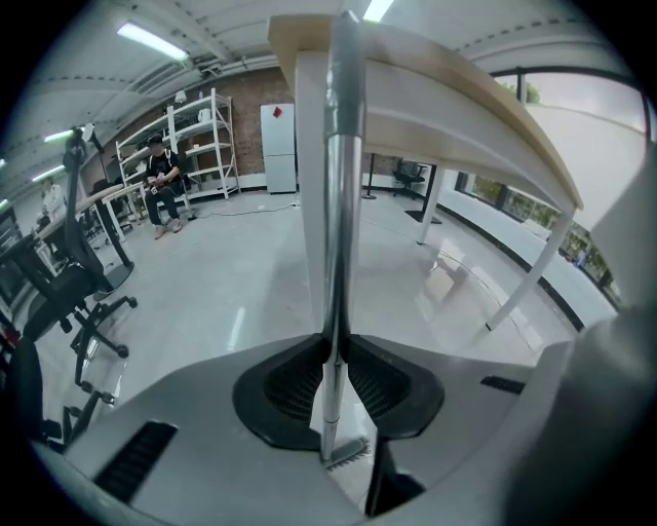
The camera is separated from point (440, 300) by 28.1 inches.
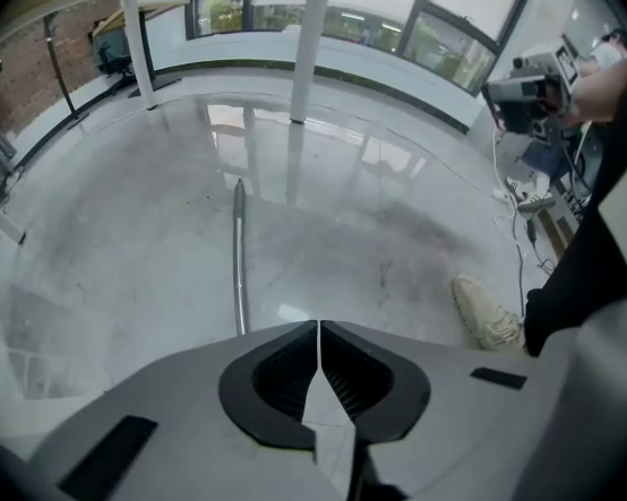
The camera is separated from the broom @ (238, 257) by 10.3 inches.
